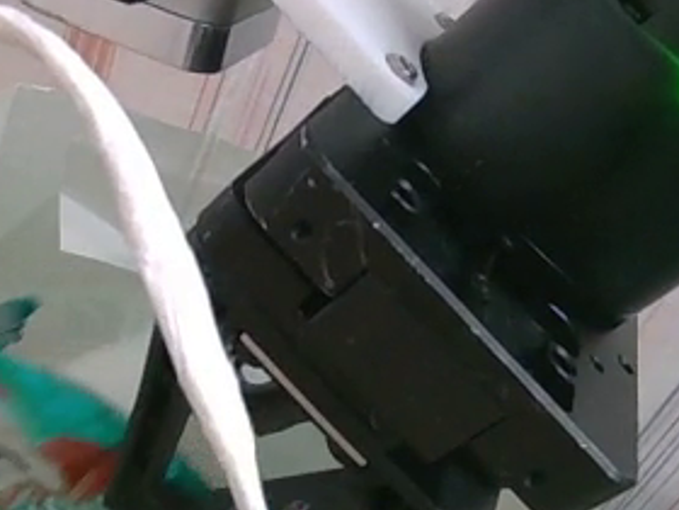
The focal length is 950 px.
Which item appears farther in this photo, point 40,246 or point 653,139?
point 40,246

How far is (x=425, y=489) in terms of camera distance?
142 mm

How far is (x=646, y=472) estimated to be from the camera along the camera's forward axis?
0.626 m

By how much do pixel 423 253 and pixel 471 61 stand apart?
0.034 m

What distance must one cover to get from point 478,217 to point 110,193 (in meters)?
0.153

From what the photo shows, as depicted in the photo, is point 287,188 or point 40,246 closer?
point 287,188

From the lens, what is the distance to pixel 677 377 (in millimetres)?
586

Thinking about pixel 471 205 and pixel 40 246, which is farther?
pixel 40 246

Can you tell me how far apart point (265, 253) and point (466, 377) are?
1.26 inches

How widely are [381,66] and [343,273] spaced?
34 mm

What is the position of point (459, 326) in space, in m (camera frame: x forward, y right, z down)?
(0.123, 0.015, 0.009)

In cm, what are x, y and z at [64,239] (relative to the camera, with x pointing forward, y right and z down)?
(26.5, -7.9, -0.4)

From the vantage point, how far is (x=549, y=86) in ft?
0.438

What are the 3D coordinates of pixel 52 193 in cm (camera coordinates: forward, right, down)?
(26.5, -8.2, -1.8)

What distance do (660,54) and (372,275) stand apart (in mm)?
48

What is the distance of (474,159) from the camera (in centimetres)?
14.0

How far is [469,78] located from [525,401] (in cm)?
4.7

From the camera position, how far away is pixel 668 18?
12.6 centimetres

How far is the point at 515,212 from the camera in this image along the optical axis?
0.466ft

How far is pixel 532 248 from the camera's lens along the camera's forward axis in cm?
14.4

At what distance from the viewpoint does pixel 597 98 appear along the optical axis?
0.132m
